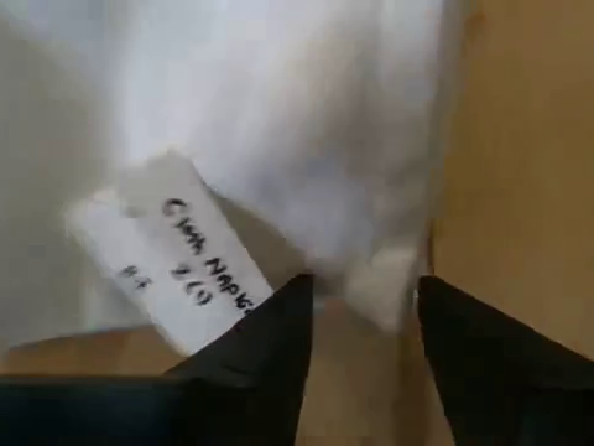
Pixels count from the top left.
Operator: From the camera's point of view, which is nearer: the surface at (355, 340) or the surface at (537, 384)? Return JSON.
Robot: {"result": "surface at (537, 384)"}
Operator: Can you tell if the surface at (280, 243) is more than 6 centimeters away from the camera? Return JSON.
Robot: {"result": true}
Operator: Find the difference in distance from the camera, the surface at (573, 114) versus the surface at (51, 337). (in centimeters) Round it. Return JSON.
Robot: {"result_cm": 3}
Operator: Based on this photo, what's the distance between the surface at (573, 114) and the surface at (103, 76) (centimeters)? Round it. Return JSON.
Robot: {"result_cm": 17}
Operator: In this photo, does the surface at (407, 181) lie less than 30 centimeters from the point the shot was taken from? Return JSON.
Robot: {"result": true}
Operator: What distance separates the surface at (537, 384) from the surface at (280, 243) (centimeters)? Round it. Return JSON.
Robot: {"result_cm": 8}
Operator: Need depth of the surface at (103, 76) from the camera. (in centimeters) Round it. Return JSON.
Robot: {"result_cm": 13}
